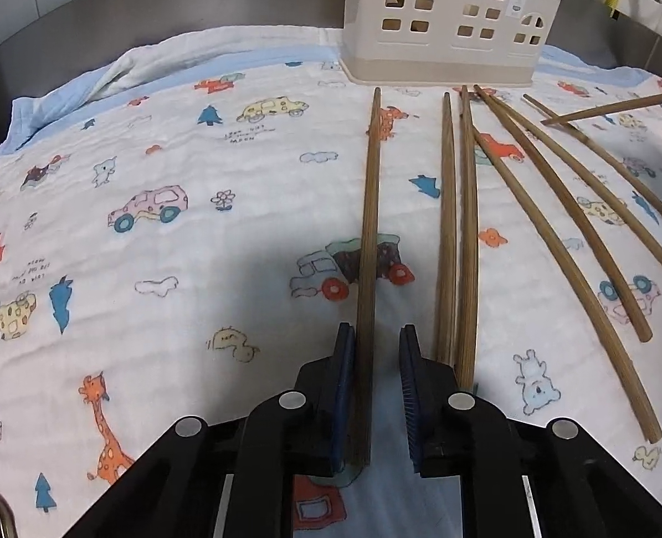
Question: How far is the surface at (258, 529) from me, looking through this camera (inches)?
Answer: Depth: 1.7 inches.

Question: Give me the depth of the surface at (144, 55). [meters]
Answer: 0.242 meters from the camera.

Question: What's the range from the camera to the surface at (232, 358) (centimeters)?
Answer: I'd estimate 12.6 centimeters.

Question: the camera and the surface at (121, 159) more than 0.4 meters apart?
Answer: No

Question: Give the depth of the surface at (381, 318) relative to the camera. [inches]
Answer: The surface at (381, 318) sits about 5.3 inches away.

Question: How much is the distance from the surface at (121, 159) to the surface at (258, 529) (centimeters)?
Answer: 23.3 centimeters

